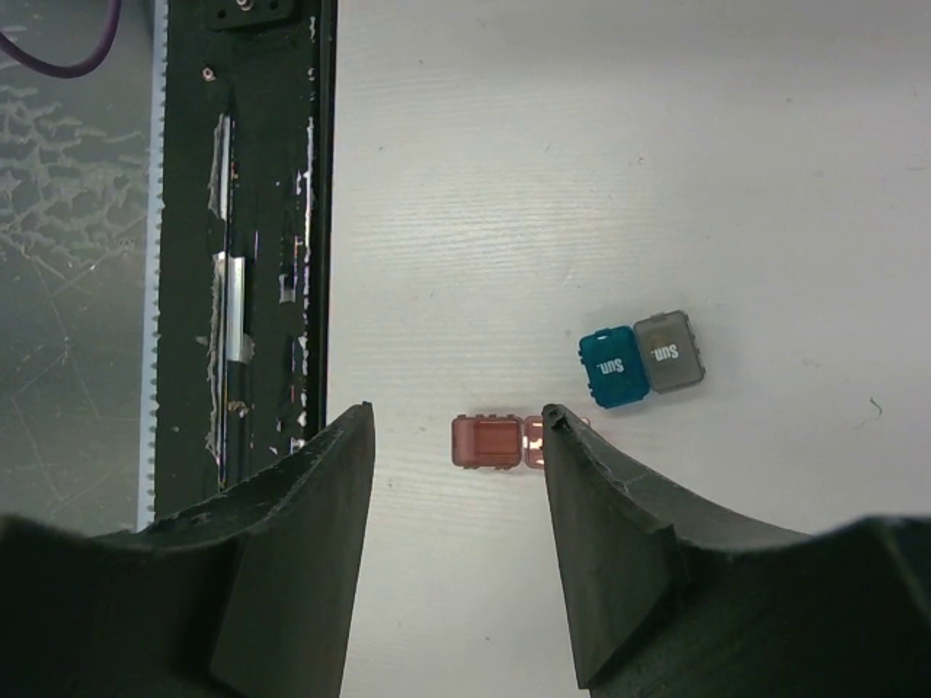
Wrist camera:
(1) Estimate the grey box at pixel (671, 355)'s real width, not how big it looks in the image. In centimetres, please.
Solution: 2.6 centimetres, roughly.
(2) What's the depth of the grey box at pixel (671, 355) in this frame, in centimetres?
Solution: 28.9 centimetres or so.
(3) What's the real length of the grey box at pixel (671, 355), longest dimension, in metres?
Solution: 0.039 metres or so.
